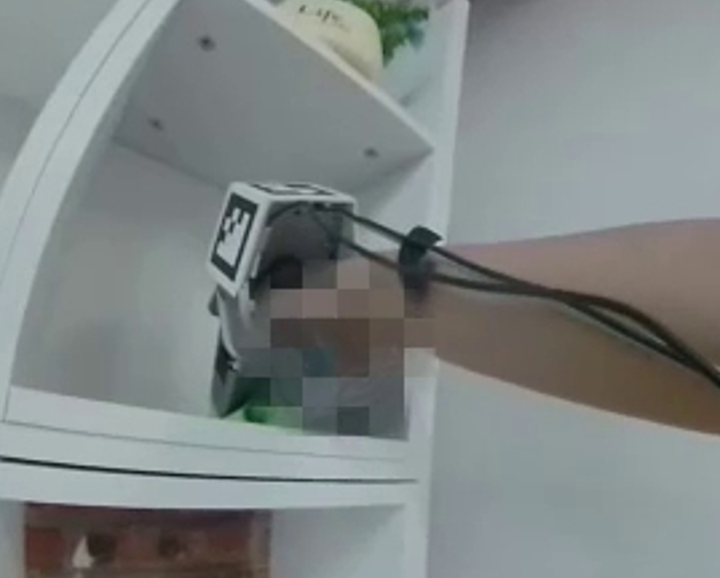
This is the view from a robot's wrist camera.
Question: Of the spot at pixel (x=220, y=127) and the spot at pixel (x=266, y=448), which one is farther from the camera?
Answer: That's the spot at pixel (x=220, y=127).

Question: Estimate depth: the spot at pixel (x=544, y=223).
Answer: Estimated at 26.9 in.

Question: please estimate depth for the spot at pixel (x=576, y=453)
Answer: Roughly 19.2 in from the viewpoint.

